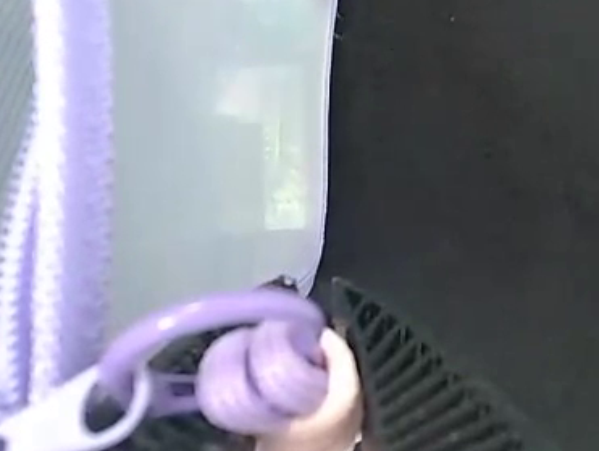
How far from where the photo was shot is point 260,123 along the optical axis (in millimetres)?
277

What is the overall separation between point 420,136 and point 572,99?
69mm

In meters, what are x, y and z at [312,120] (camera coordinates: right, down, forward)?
(0.005, -0.041, 0.284)

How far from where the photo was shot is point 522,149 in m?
0.300

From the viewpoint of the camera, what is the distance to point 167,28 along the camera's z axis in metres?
0.269

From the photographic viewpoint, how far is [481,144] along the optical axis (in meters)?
0.297

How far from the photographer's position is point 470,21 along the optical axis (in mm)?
293

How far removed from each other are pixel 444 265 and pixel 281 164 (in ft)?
0.263

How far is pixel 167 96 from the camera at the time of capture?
27.1 cm

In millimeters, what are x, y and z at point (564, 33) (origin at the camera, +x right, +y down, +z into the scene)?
(111, -81, 299)

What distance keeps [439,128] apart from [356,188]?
4.3cm

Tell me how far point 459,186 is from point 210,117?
10.4cm

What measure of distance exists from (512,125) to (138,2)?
0.155 meters

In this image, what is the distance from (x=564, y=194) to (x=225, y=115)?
14.6 centimetres

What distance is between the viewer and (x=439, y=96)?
0.293 m

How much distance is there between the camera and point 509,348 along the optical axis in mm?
306

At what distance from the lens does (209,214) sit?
27.6 centimetres

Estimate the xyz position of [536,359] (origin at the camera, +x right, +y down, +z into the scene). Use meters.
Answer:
(0.101, 0.057, 0.309)
